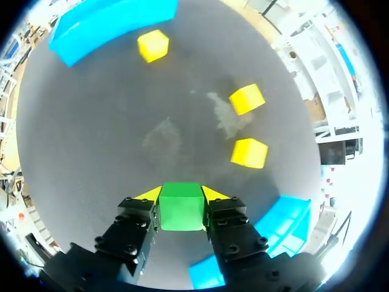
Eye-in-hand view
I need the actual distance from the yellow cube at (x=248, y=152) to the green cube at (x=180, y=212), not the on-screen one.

97mm

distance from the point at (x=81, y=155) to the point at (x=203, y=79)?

196mm

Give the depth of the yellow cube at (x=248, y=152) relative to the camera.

132mm

